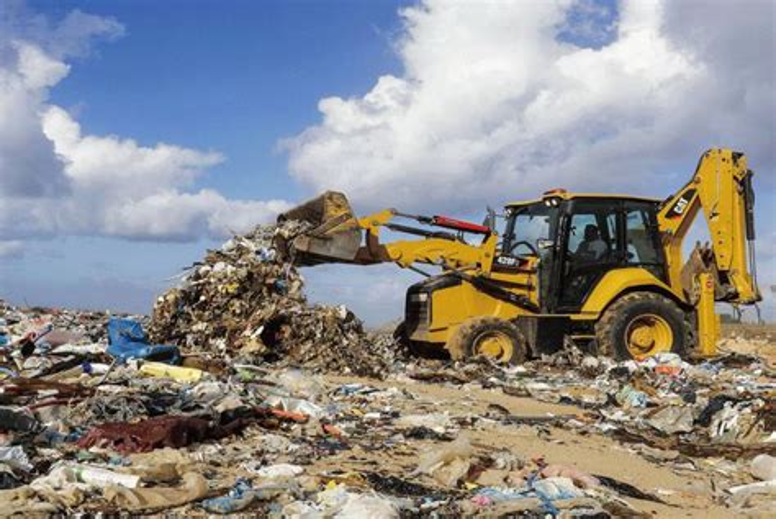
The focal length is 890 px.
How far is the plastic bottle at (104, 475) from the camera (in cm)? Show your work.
Endpoints: (76, 474), (140, 482)
True size ≈ 34.4 cm
Size in the image = √((140 - 76)² + (482 - 474)²) = 64 px
Distance from the camera = focal length × true size / size in the image = 890 × 34.4 / 64 = 478.4 cm
